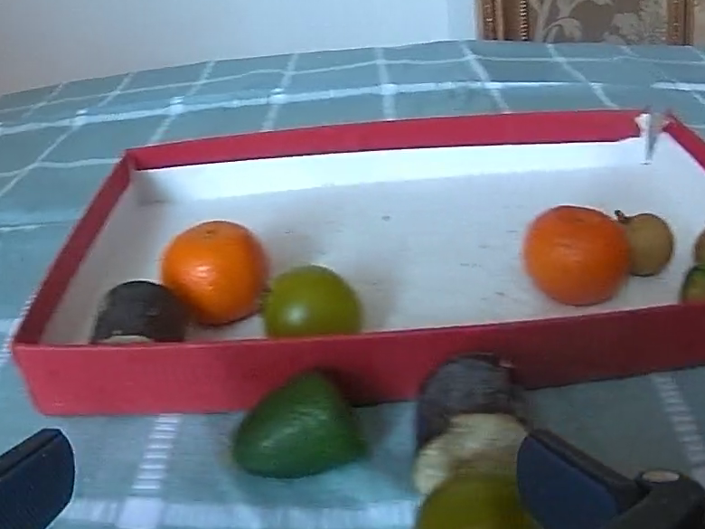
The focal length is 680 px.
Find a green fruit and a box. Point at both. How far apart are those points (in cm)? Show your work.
Green fruit: pixel (302, 431), depth ~ 18.9 cm
Box: pixel (422, 211), depth ~ 33.8 cm
Gap in the image plane ~ 9.9 cm
Depth gap = 33.8 - 18.9 = 14.9 cm
Straight-line distance = sqrt(gap in the image plane**2 + depth gap**2) = sqrt(9.9**2 + 14.9**2) = 17.9 cm
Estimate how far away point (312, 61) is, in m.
0.66
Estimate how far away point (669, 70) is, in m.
0.55
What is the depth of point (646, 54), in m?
0.61
